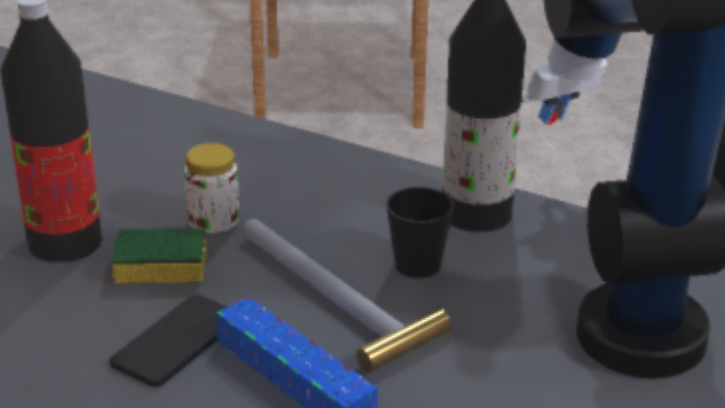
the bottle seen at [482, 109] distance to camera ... 1.49 m
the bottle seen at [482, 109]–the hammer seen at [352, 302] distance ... 0.27 m
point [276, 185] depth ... 1.67 m
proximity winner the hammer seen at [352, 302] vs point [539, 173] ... the hammer seen at [352, 302]
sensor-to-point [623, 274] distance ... 1.28 m
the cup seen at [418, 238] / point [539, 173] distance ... 1.53 m
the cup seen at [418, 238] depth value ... 1.45 m
